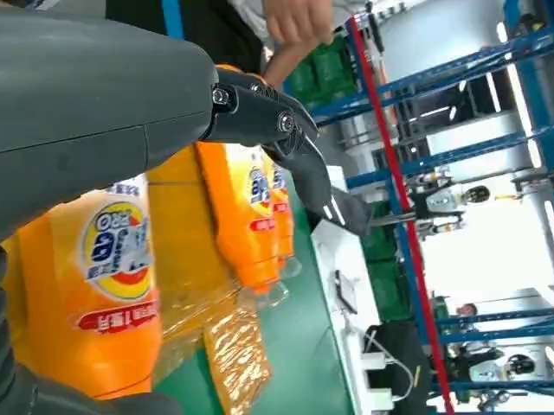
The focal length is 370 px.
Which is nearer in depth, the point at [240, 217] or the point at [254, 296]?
the point at [240, 217]
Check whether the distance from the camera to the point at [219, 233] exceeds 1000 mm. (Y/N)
N
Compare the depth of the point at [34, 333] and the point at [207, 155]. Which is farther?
the point at [207, 155]
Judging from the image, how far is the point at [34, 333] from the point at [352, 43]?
2549 mm
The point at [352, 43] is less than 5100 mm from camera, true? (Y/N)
Y
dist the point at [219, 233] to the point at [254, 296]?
131 mm
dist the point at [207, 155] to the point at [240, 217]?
86 mm
